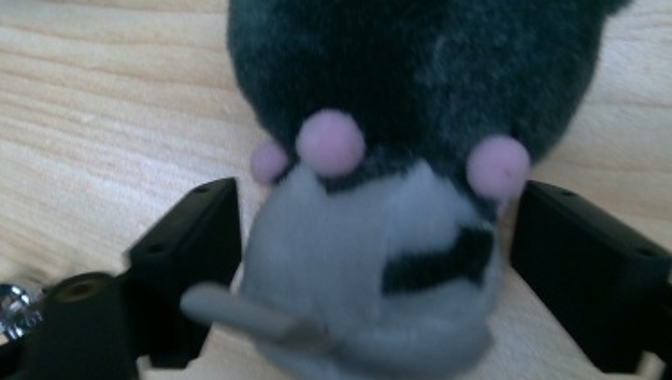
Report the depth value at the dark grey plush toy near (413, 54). 6.6 centimetres.
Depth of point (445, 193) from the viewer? 7.3 centimetres.
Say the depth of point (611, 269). 6.5 centimetres.
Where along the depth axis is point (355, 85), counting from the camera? 6.8 centimetres.
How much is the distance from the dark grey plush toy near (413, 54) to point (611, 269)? 4.9 centimetres.
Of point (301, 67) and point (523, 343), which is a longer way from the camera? Point (523, 343).
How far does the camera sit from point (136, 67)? 11.3 centimetres.
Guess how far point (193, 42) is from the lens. 10.9 centimetres.
